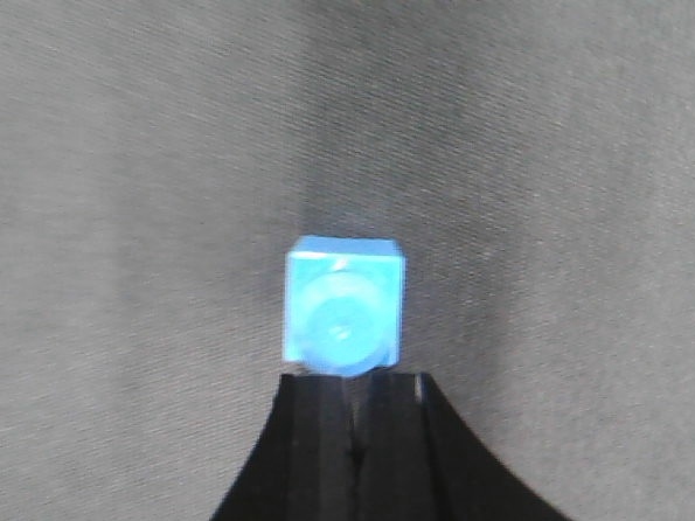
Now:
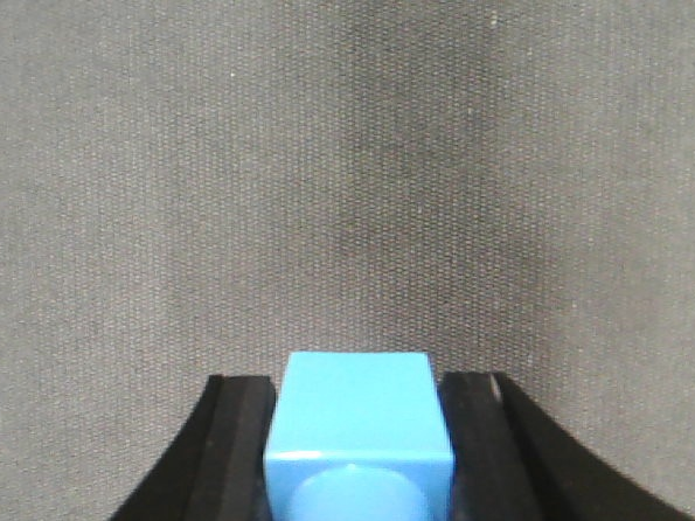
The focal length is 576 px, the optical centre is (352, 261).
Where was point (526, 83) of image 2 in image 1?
out of view
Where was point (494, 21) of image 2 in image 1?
out of view
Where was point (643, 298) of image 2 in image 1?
[607, 187]
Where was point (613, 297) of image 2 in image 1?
[577, 185]
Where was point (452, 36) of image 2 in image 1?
out of view
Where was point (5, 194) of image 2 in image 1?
out of view
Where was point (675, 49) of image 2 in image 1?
out of view
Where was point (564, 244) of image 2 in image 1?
[530, 127]
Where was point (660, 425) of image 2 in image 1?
[615, 319]
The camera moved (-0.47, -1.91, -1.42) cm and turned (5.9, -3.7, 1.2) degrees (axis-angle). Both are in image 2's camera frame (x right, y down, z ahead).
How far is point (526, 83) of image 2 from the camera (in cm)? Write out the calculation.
Same point in image 1: out of view, so can't triangulate
Depth ≈ 19.4 cm
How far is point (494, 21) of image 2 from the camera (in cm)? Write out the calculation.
Same point in image 1: out of view, so can't triangulate
Depth ≈ 19.2 cm
